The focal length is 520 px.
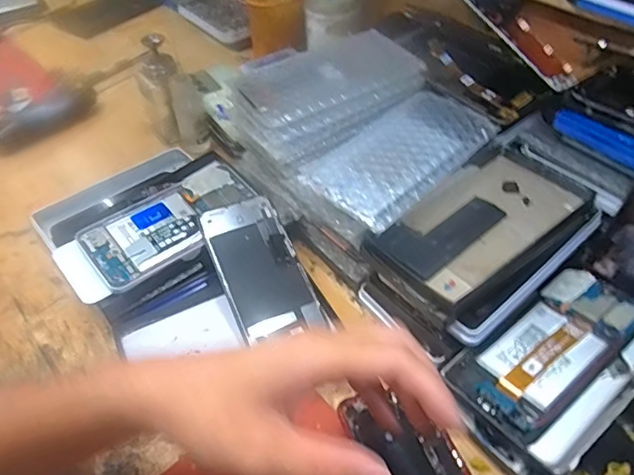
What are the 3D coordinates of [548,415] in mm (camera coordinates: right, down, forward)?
(158, 122, 354)

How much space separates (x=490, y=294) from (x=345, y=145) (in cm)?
17.4

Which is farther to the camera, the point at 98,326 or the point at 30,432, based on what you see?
the point at 98,326

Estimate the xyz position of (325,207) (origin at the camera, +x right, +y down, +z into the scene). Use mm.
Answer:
(7, -25, 431)

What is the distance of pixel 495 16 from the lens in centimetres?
52.4

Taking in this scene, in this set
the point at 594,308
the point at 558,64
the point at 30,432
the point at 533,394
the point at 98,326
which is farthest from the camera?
the point at 558,64

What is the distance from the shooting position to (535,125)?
19.03 inches

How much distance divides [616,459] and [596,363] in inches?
2.51

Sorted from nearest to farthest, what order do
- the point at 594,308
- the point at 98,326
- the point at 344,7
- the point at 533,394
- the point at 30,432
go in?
the point at 30,432
the point at 533,394
the point at 594,308
the point at 98,326
the point at 344,7

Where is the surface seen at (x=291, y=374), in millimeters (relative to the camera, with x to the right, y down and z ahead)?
(-12, 66, 247)

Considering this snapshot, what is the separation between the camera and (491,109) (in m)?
0.459

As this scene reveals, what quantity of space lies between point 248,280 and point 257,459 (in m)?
0.221

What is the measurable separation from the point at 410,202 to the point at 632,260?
18.7cm

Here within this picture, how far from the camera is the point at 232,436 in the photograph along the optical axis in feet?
0.779

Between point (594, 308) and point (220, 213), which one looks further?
point (220, 213)

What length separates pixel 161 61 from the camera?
59.7 centimetres

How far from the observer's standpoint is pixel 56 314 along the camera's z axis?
1.529 ft

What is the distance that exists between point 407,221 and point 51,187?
16.23 inches

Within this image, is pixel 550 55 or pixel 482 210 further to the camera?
pixel 550 55

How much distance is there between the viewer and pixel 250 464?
23.6cm

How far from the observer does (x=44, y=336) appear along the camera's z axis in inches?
17.43

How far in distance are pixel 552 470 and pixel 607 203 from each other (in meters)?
0.225

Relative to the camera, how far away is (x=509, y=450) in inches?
14.34
